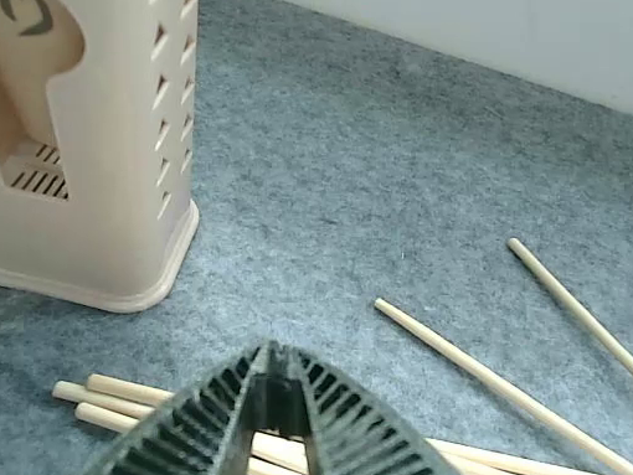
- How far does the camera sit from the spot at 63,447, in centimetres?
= 18.3
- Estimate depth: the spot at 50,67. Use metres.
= 0.160
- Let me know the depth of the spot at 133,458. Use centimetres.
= 8.7
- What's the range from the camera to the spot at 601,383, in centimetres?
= 24.0
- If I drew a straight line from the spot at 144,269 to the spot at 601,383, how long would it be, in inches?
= 7.7
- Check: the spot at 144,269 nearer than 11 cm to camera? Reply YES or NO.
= NO
